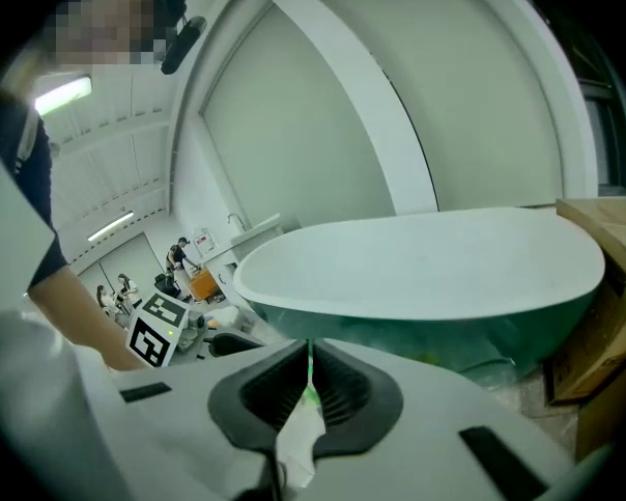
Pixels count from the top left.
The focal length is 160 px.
How much distance separates the camera from the surface at 240,305 (cm)? A rough figure will do.
That's 148 centimeters.
Give me the range from the camera to the surface at 295,202. Give it in cm. A rough figure will do.
That's 123 centimeters.
the depth at the surface at 256,124 (cm)? A rough figure will do.
Roughly 107 centimeters.
How far is the surface at 440,146 from me, looking through this camera (cm)? A rough figure will do.
The camera is 56 centimeters from the surface at 440,146.
How do the surface at 219,249 and the surface at 407,164 compare, which is closer to the camera?
The surface at 407,164 is closer.
If I'm looking through this camera, how far away is the surface at 453,222 (cm)? A rough figure will do.
The camera is 54 centimeters from the surface at 453,222.
